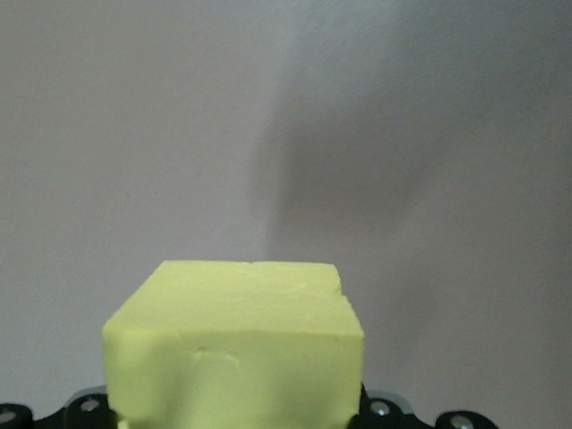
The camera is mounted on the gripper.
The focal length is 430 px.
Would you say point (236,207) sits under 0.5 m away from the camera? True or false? true
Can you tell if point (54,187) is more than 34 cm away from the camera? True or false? false
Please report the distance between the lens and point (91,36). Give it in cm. 24.1 cm
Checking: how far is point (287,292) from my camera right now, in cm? 12.8 cm
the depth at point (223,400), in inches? 4.1 in
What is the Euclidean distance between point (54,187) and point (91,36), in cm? 9.2 cm
